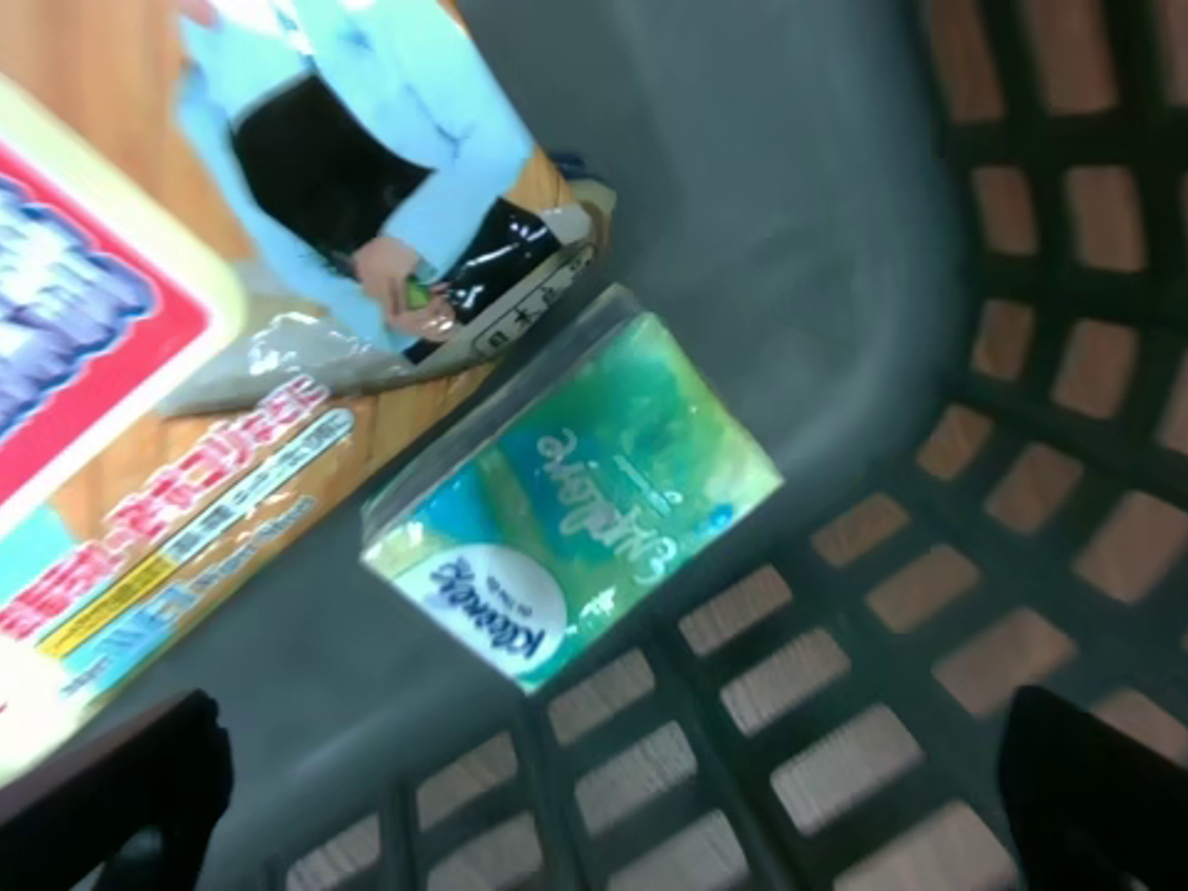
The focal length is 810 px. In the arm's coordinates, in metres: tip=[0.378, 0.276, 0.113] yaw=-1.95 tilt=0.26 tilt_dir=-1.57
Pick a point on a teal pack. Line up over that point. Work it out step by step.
Teal pack: pixel (622, 471)
Spot straight below the gripper: (528, 504)
Gap right in the image ~ 0.018 m
Gap up in the image ~ 0.005 m
Image right, in the arm's axes = (cos(yaw), sin(yaw)) = (cos(-1.95), sin(-1.95)) = (-0.370, -0.929)
Image up, in the arm's axes = (-sin(yaw), cos(yaw)) = (0.929, -0.370)
Move = gap right * image right + gap up * image up = 0.018 * (-0.370, -0.929) + 0.005 * (0.929, -0.370) = (-0.002, -0.019) m
Target = tip + move = (0.378, 0.276) + (-0.002, -0.019) = (0.376, 0.257) m
Length of the move = sqrt((-0.002)**2 + (-0.019)**2) = 0.019 m
Lined up before the move (within 0.02 m)? 0.019 < 0.02, so yes
